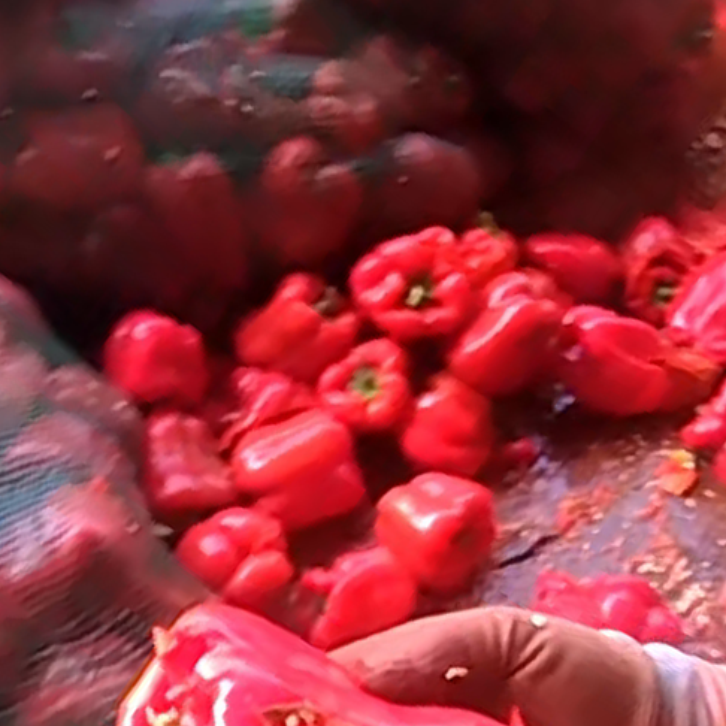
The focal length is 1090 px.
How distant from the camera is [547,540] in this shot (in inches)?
36.79

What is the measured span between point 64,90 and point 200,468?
325 millimetres

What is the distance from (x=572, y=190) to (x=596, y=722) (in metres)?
0.899

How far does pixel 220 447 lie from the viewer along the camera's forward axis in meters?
0.928

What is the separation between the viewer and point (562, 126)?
114.4 centimetres

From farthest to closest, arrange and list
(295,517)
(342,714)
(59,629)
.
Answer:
(295,517) → (59,629) → (342,714)

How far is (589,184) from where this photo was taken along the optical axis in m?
1.199

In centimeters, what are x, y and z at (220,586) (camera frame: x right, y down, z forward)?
(-10.7, 17.0, 81.5)

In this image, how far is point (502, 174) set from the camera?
1.196 metres

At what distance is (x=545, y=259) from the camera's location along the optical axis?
3.549ft

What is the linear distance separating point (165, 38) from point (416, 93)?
297 mm

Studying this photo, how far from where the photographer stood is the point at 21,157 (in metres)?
0.917

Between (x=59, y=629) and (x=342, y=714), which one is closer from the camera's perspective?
(x=342, y=714)

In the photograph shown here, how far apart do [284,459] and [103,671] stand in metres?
0.288

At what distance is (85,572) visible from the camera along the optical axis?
0.692 metres

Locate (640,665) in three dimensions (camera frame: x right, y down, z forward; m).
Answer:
(0.102, 0.112, 0.386)

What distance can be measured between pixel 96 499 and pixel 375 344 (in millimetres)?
319

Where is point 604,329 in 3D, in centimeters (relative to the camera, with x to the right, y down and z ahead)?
(21.9, -2.8, 97.6)

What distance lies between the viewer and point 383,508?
2.931 ft

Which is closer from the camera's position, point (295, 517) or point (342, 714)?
point (342, 714)

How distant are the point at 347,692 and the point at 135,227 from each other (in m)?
0.662

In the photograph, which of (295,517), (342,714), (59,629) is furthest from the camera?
(295,517)
